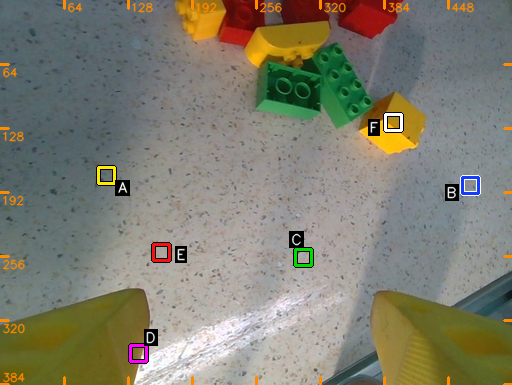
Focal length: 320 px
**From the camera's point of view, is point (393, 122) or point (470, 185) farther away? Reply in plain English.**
Of point (470, 185) and point (393, 122), the one sitting further away is point (470, 185).

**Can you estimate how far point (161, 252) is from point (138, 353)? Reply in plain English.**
The distance separating point (138, 353) and point (161, 252) is roughly 13.3 centimeters.

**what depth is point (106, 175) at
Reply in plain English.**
The camera is separated from point (106, 175) by 21.0 centimeters.

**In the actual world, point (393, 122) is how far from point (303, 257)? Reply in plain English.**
Measured in 3D, the distance from point (393, 122) to point (303, 257) is 13.2 centimeters.

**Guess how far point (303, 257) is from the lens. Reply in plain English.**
Point (303, 257) appears at a camera distance of 25.3 centimeters.

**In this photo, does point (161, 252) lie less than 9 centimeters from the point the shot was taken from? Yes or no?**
No.

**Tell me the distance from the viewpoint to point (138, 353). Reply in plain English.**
The scene depth at point (138, 353) is 8.7 centimeters.

